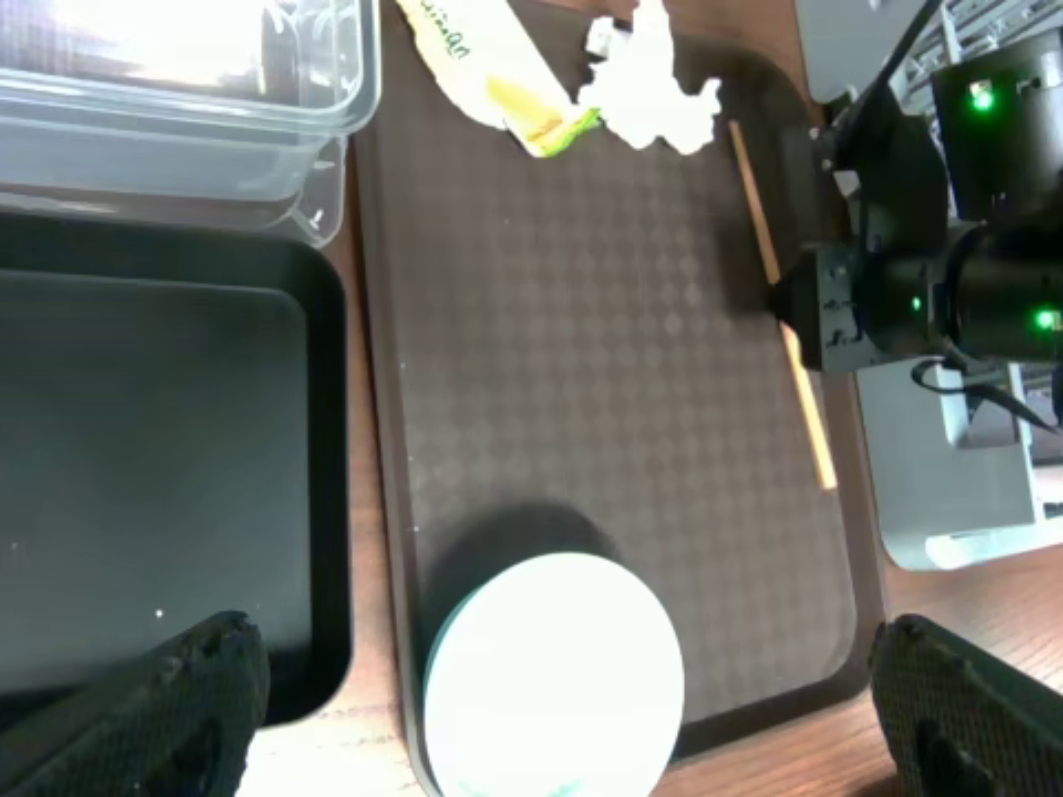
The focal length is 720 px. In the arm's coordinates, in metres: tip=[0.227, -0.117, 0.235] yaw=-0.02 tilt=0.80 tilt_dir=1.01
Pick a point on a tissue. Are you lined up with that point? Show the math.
Tissue: at (634, 91)
Going straight down, the gripper lands at: (302, 578)
Offset right in the picture ≈ 0.147 m
Offset up in the picture ≈ 0.259 m
Picture right, in the arm's axes = (cos(yaw), sin(yaw)) = (cos(-0.02), sin(-0.02)) = (1.000, -0.020)
Picture up, in the arm's axes = (-sin(yaw), cos(yaw)) = (0.020, 1.000)
Move = offset right × picture right + offset up × picture up = 0.147 × (1.000, -0.020) + 0.259 × (0.020, 1.000) = (0.152, 0.256) m
Target = tip + move = (0.227, -0.117) + (0.152, 0.256) = (0.379, 0.139) m
Length of the move = √(0.152² + 0.256²) = 0.298 m
Lined up (within 0.02 m)? 0.298 ≥ 0.02, so no
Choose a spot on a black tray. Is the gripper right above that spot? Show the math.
Black tray: at (590, 406)
Going straight down, the gripper lands at: (302, 578)
Offset right in the picture ≈ 0.137 m
Offset up in the picture ≈ 0.088 m
Picture right, in the arm's axes = (cos(yaw), sin(yaw)) = (cos(-0.02), sin(-0.02)) = (1.000, -0.020)
Picture up, in the arm's axes = (-sin(yaw), cos(yaw)) = (0.020, 1.000)
Move = offset right × picture right + offset up × picture up = 0.137 × (1.000, -0.020) + 0.088 × (0.020, 1.000) = (0.139, 0.085) m
Target = tip + move = (0.227, -0.117) + (0.139, 0.085) = (0.366, -0.032) m
Length of the move = √(0.139² + 0.085²) = 0.163 m
Lined up (within 0.02 m)? 0.163 ≥ 0.02, so no
